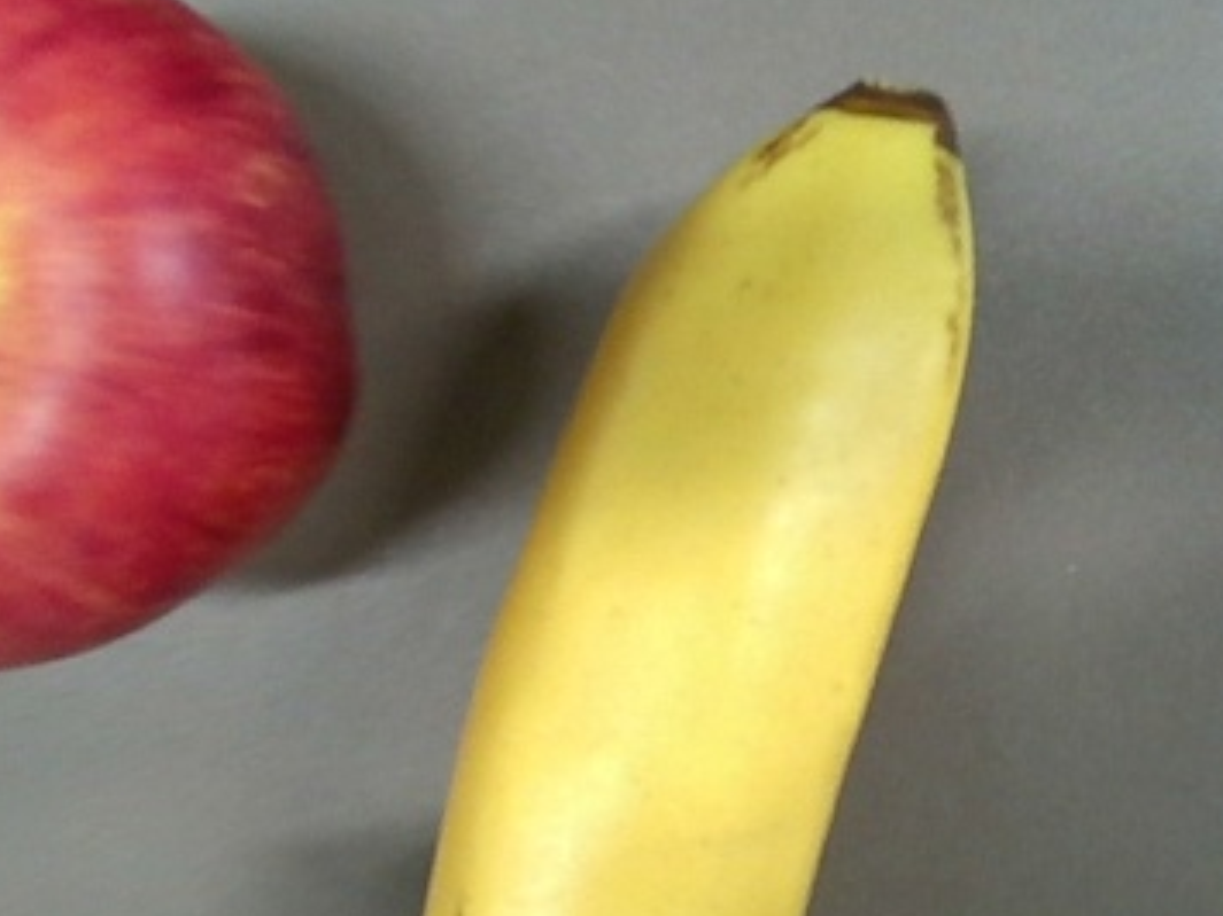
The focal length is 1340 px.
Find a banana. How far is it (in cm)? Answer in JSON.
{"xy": [711, 576], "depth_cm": 12.2}
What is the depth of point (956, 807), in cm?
18.6
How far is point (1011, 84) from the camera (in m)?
0.175
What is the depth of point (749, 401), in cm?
12.2
